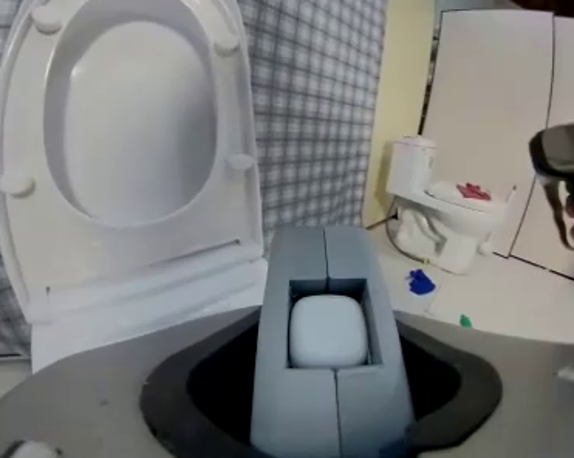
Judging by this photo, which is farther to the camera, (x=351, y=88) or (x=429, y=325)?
(x=351, y=88)

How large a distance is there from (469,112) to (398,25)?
0.851m

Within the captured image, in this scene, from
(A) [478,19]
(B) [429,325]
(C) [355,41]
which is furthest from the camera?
(A) [478,19]

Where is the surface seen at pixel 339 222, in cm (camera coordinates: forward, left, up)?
(116.5, -26.5, 3.1)

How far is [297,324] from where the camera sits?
0.291ft

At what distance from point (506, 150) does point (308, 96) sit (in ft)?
4.841

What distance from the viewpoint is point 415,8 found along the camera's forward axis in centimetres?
89.5

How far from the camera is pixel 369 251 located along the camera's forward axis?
10.2cm

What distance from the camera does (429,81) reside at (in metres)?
1.339

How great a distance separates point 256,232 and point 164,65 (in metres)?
0.307

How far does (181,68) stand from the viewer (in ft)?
0.957

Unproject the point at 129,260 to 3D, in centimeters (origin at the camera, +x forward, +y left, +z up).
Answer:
(29.1, 21.1, -4.9)

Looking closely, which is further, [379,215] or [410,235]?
[379,215]

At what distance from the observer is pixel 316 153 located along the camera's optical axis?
0.856 metres

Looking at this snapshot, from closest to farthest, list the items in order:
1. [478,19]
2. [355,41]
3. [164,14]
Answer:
[164,14] < [355,41] < [478,19]

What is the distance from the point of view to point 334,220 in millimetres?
1126

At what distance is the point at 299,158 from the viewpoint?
807mm

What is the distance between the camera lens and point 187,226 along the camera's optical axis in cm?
33.2

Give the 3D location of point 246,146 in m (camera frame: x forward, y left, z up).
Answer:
(0.352, 0.066, 0.129)

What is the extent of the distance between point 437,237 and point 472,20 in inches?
64.16

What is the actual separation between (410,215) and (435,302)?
53.4 centimetres

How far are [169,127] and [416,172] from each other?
112.2 cm
